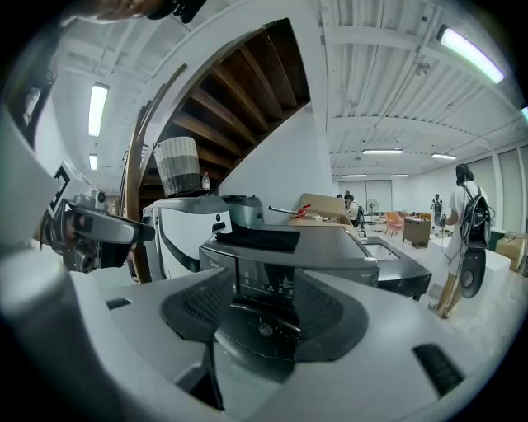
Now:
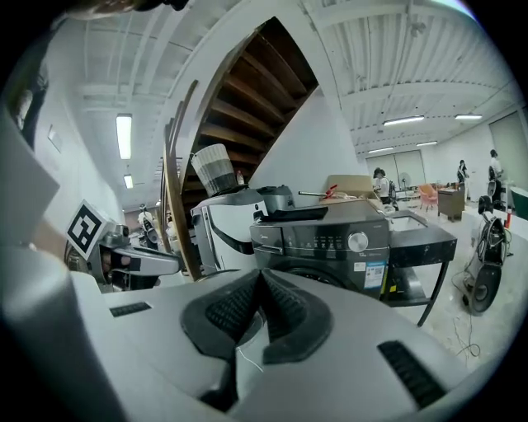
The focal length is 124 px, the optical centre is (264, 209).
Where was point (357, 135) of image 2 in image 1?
[335, 158]
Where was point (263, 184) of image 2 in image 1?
[232, 191]
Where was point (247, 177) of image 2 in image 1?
[217, 181]
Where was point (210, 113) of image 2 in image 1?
[188, 102]
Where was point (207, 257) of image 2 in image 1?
[154, 269]
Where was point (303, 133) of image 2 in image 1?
[284, 146]
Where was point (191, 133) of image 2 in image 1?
[163, 120]
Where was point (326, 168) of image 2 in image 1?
[300, 186]
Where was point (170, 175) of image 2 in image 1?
[131, 164]
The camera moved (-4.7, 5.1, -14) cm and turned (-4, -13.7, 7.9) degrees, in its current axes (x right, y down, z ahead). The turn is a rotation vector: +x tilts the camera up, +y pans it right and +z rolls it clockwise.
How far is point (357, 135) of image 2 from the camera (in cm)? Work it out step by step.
Same point in image 1: (335, 158)
Lens distortion: too large to triangulate
Depth ≈ 328.6 cm
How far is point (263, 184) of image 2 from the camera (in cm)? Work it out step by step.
Same point in image 1: (232, 191)
Lens distortion: small
Corrected for the turn = (232, 191) rotated by (4, 13.7, -7.9) degrees = (259, 185)
Disparity in x = 259 − 263 = -4 px, too small to triangulate
Depth ≈ 220.3 cm
